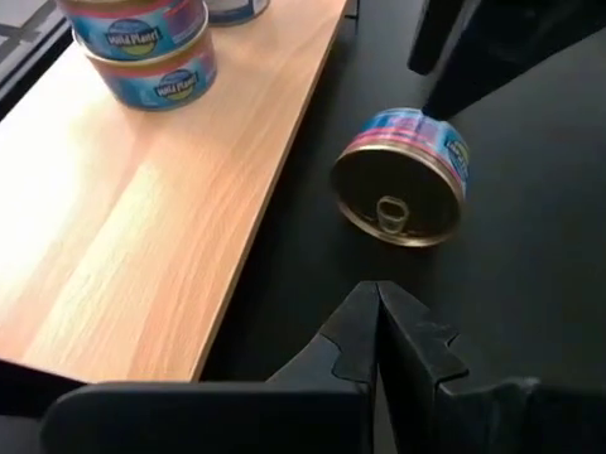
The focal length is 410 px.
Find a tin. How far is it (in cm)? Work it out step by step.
Pixel: (155, 83)
Edges: (107, 84), (214, 56)
Apparent span = sqrt((214 - 107)^2 + (84 - 56)^2) = 111 px
Actual span: about 7.2 cm
Depth = focal length * actual span / apparent span = 410 * 7.2 / 111 = 26.6 cm
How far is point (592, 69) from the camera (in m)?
0.383
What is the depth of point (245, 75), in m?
0.308
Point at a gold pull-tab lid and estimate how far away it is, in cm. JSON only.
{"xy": [392, 207], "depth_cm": 25.7}
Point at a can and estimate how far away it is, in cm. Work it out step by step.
Pixel: (399, 172)
Edges: (344, 150), (463, 202)
Apparent span = sqrt((463 - 344)^2 + (202 - 150)^2) = 130 px
Actual span: about 7.4 cm
Depth = focal length * actual span / apparent span = 410 * 7.4 / 130 = 23.3 cm
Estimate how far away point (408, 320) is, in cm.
8.0
